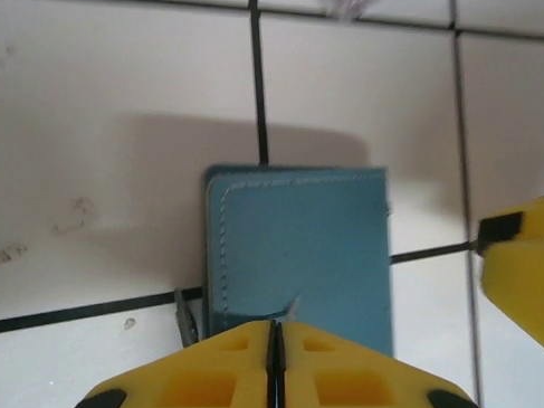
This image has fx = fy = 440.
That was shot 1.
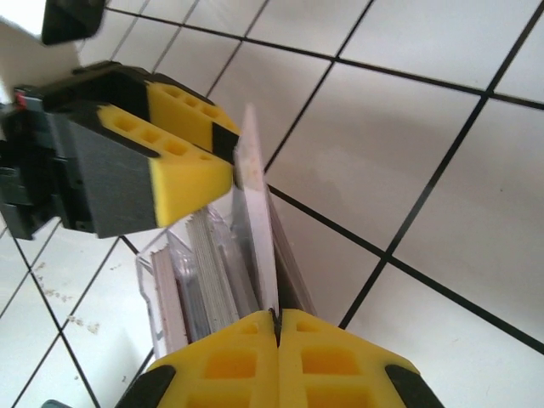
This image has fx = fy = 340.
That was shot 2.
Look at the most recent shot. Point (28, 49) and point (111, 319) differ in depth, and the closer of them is point (28, 49).
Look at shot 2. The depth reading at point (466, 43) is 18.8 centimeters.
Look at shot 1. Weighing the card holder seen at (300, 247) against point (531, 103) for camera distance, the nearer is the card holder seen at (300, 247).
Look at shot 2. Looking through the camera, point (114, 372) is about 24.4 centimeters away.
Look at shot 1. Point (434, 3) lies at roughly 19.5 centimeters from the camera.
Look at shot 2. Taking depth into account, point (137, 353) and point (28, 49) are 19.8 centimeters apart.
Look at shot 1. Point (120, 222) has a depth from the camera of 14.3 centimeters.
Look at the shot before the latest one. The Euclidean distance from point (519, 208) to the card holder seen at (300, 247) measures 9.4 centimeters.
